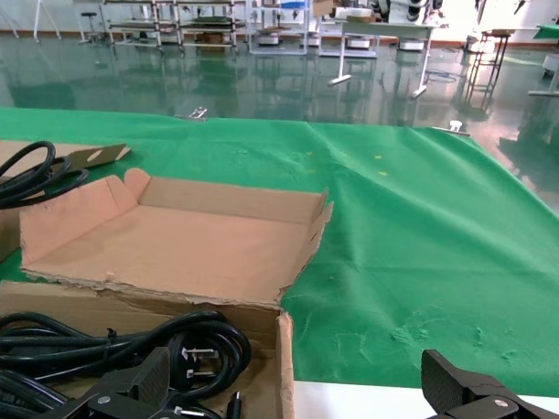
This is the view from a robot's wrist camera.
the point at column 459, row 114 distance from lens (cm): 299.2
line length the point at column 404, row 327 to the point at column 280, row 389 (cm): 13.4
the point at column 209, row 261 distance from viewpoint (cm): 32.4
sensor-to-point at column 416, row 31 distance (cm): 303.0
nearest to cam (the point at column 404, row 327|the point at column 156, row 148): point at column 404, row 327
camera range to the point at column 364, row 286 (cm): 33.4
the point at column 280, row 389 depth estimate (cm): 21.0
